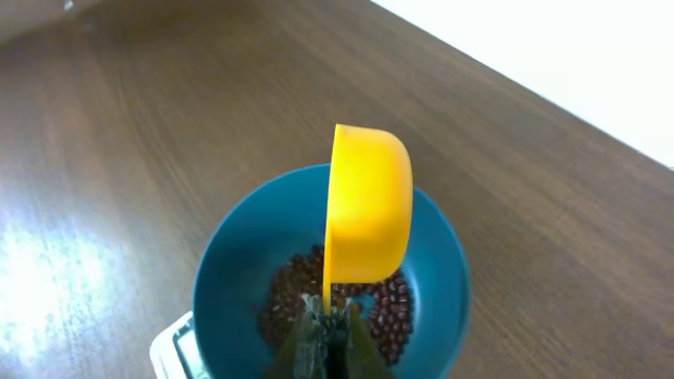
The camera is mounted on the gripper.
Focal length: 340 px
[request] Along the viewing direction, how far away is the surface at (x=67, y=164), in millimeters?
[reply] Approx. 445 mm
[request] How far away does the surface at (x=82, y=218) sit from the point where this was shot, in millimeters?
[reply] Approx. 390 mm
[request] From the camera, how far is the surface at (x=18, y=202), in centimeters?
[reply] Approx. 41.7 cm
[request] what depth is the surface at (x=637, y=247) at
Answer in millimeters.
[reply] Approx. 292 mm
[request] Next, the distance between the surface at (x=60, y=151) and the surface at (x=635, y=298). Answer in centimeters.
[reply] Approx. 65.8 cm
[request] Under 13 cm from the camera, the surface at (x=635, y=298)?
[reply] No
